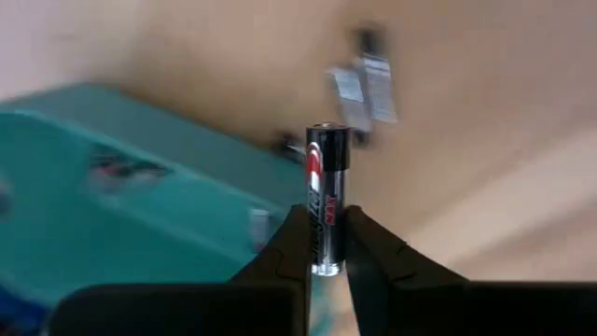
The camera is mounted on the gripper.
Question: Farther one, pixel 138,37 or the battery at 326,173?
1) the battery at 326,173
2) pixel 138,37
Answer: 2

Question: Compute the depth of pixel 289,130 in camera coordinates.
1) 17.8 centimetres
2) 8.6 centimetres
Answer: 1

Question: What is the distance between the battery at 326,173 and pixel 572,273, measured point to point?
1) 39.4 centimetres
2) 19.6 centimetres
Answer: 2

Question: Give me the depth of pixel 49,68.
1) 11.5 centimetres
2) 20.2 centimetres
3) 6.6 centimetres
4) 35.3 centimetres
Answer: 2

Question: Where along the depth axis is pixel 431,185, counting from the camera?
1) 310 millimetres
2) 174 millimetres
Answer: 2

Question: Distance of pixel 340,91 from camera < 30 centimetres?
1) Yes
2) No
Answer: 1

